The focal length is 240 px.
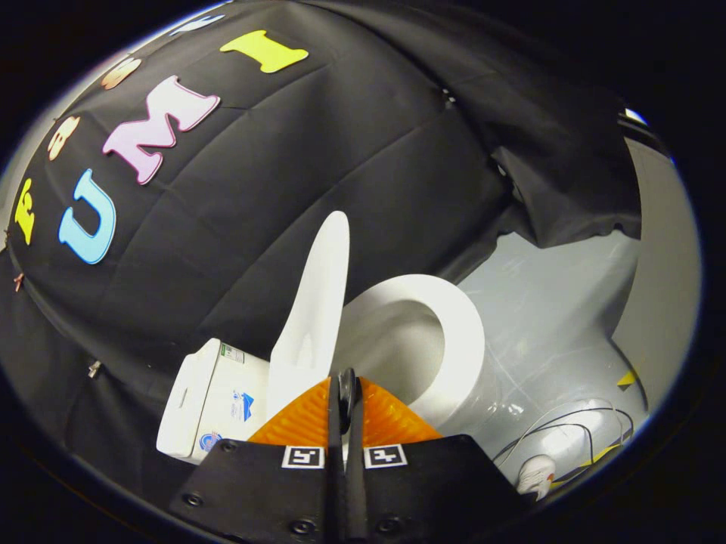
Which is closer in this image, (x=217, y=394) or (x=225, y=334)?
(x=217, y=394)

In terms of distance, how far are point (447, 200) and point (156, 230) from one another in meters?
1.101

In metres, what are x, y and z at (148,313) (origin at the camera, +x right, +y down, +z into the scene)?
(-0.787, 0.176, 0.620)

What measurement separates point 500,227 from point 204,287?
1423mm

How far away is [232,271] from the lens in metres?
0.726

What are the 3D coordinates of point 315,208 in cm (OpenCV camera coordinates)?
(-15.1, -23.6, 75.9)

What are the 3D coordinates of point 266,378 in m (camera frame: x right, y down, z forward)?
(-0.247, 0.322, 0.542)

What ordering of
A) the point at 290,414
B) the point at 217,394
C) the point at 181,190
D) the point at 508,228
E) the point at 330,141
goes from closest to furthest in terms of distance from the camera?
the point at 290,414
the point at 217,394
the point at 181,190
the point at 330,141
the point at 508,228

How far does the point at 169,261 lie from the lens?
61.0 centimetres

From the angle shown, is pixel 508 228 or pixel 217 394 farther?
pixel 508 228

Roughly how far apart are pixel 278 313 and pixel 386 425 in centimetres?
83.6

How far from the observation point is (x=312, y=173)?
70.5 centimetres

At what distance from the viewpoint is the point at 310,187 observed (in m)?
0.722

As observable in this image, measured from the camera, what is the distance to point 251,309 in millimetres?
805

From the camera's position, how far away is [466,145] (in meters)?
0.867

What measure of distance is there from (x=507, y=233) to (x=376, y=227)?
0.841m

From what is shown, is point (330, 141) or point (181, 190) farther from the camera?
point (330, 141)

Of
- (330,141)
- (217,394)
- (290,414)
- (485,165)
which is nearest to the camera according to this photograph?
(290,414)

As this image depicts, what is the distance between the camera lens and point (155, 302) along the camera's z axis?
62.4cm

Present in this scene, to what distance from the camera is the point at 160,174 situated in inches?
19.47

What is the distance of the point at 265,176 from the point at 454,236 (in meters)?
0.834

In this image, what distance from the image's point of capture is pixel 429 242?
1.002m

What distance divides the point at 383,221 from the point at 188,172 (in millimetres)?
699
